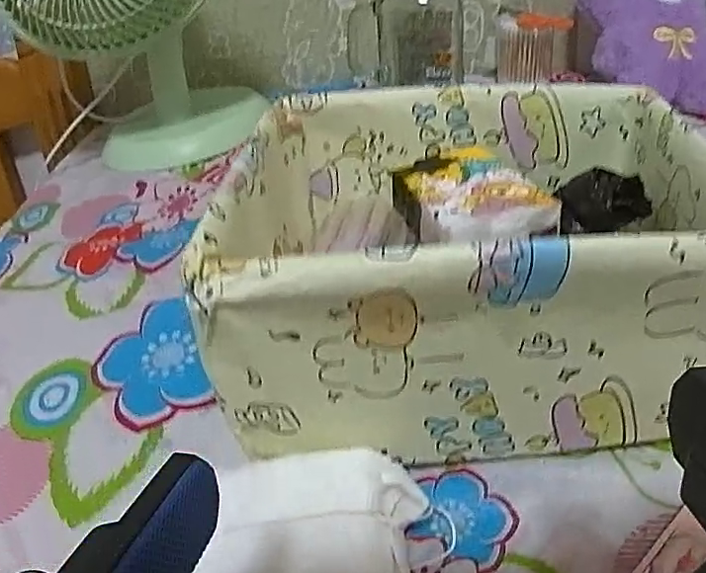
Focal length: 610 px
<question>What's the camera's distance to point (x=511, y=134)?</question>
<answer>Approximately 289 millimeters.</answer>
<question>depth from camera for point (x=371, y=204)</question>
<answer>It's roughly 306 millimeters from the lens.</answer>
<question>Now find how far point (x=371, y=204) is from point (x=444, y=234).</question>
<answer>About 90 millimeters apart.</answer>
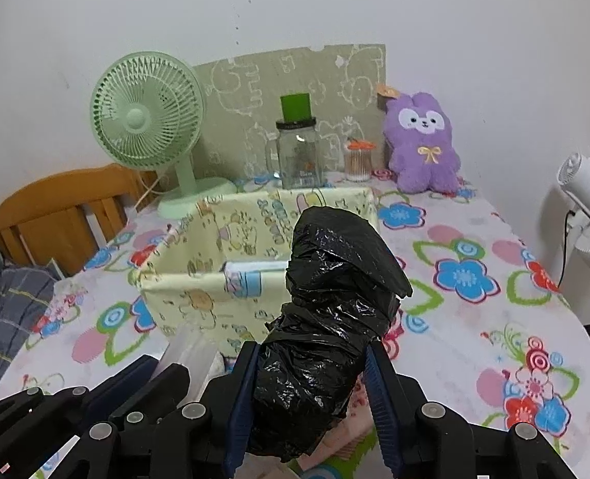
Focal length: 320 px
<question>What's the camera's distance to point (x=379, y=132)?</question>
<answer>Approximately 643 millimeters.</answer>
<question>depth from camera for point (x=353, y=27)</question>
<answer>It's roughly 534 millimeters from the lens.</answer>
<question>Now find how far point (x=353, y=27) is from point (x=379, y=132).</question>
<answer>About 241 millimeters apart.</answer>
